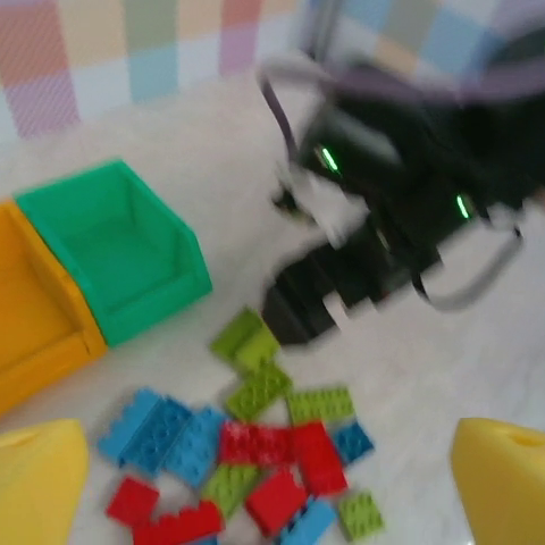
- what is distance between the green bin at pixel (131, 254) and the red lego at pixel (277, 499)
Roughly is fine. Write numbers in words.
- Thirty-one centimetres.
- What's larger, the blue lego at pixel (194, 453) or the green bin at pixel (131, 254)?
- The green bin.
- Estimate the green bin at pixel (131, 254)'s real width, not how big it looks in the image. Roughly is fine. Write numbers in words.
- Twelve centimetres.
